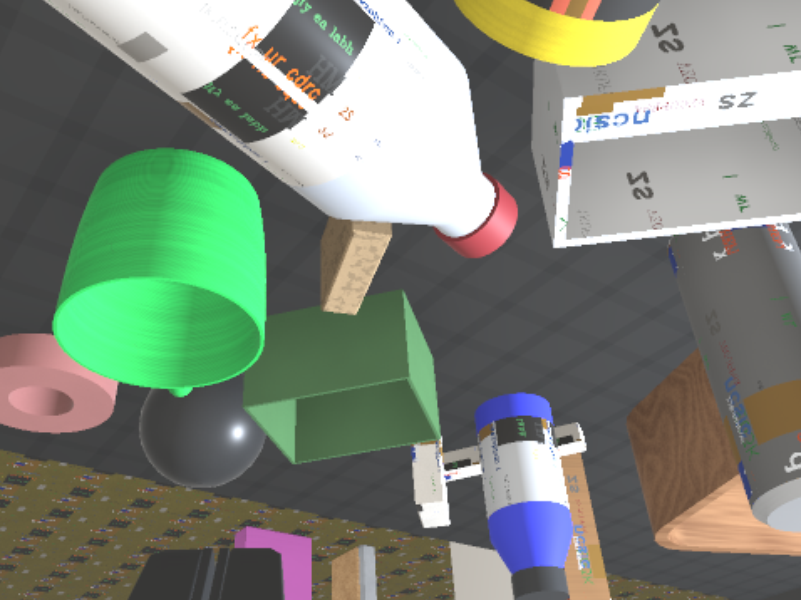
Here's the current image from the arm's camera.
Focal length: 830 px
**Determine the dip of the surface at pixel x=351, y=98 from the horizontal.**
29°

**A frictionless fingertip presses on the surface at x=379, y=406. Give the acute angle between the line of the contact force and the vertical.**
90°

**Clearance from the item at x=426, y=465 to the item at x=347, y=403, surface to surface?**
5.8 centimetres

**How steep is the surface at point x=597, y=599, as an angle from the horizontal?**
90°

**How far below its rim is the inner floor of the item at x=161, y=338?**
6.2 centimetres

